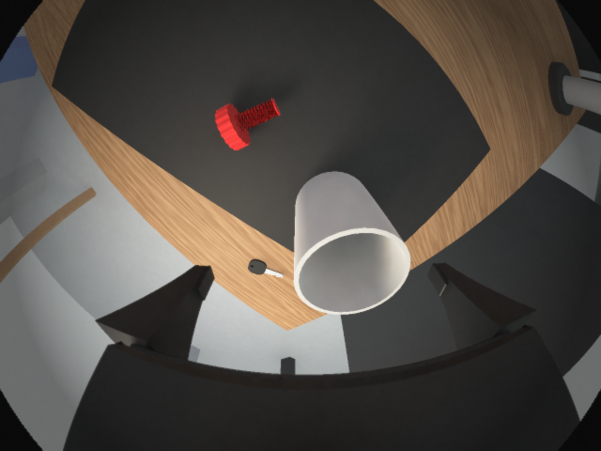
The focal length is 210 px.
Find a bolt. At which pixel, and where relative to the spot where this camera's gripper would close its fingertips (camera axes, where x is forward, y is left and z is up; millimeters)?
[242, 122], offset (50, 56, 101)

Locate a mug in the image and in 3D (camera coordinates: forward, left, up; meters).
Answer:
(348,258), at (0.195, -0.045, -0.031)

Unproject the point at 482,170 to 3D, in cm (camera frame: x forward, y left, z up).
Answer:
(18.6, -22.1, 6.7)

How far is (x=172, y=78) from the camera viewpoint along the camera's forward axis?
0.14 m

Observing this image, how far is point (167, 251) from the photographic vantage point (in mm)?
1414

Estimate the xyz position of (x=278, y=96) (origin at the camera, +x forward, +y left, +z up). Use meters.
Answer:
(0.157, 0.019, 0.109)

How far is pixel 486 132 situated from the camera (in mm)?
161

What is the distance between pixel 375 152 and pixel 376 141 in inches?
0.43

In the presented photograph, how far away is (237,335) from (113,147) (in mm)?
2305

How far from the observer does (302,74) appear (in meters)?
0.15

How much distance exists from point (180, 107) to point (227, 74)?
54 mm

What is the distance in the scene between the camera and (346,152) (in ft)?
0.60

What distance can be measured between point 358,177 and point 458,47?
18.7 cm

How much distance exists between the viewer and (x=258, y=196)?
0.21m

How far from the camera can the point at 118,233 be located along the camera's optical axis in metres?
1.33

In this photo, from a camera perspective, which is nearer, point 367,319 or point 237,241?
point 237,241

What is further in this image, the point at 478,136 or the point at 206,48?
the point at 478,136

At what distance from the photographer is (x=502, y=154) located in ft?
0.56

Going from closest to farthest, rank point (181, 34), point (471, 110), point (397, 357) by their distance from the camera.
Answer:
point (181, 34), point (471, 110), point (397, 357)

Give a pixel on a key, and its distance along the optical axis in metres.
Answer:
(262,268), 0.251 metres
